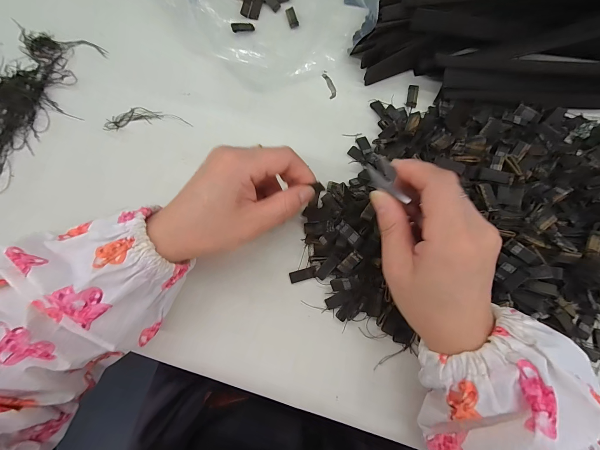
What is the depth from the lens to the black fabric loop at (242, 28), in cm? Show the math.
Opposite edges: (231, 28), (254, 27)
Actual size across the view ≈ 2.5 cm
Size in the image = √((254 - 231)² + (28 - 27)²) = 23 px
Focal length ≈ 270 px
Depth = focal length × actual size / size in the image = 270 × 2.5 / 23 = 29.3 cm
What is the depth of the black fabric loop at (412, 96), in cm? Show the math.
Opposite edges: (414, 85), (410, 108)
Actual size across the view ≈ 2.4 cm
Size in the image = √((414 - 410)² + (108 - 85)²) = 23 px
Depth = focal length × actual size / size in the image = 270 × 2.4 / 23 = 28.2 cm
